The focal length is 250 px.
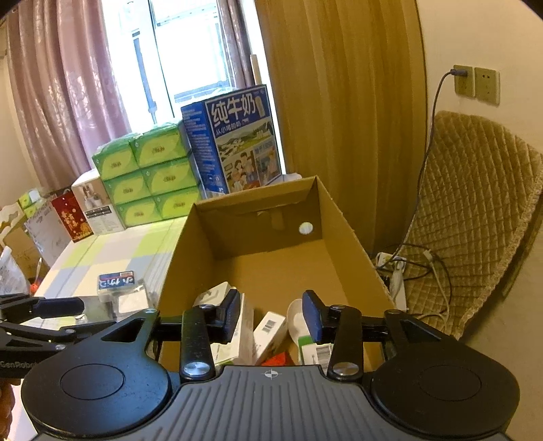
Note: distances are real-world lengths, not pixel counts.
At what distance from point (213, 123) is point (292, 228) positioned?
0.285 meters

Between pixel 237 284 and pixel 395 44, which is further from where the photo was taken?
pixel 395 44

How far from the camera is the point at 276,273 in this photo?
0.424 m

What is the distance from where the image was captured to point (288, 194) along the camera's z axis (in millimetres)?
408

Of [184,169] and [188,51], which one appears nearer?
[184,169]

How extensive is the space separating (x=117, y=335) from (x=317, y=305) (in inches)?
3.21

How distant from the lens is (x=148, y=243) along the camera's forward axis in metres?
0.575

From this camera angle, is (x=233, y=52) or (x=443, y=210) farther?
(x=233, y=52)

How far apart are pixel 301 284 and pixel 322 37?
0.625 m

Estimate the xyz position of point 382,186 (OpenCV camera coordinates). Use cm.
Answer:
(38.1, -16.6, 79.4)

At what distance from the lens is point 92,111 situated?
1.186m

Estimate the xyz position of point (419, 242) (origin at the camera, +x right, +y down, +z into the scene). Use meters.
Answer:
(0.481, 0.023, 0.725)

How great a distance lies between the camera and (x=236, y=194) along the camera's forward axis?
40.2 centimetres

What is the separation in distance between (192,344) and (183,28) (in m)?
3.179

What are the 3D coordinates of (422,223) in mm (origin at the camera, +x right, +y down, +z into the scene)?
(481, -37, 705)

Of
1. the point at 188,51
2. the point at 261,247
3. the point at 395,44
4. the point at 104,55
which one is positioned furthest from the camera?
the point at 188,51

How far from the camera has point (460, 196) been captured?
0.525 metres

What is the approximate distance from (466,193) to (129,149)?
0.843 m

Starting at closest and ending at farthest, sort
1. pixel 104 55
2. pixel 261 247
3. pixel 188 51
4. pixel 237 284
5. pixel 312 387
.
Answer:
pixel 312 387, pixel 237 284, pixel 261 247, pixel 104 55, pixel 188 51

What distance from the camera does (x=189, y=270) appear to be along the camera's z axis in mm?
336

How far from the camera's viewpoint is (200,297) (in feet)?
1.056

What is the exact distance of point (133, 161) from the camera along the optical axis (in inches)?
21.23

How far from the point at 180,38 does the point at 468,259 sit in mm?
3213
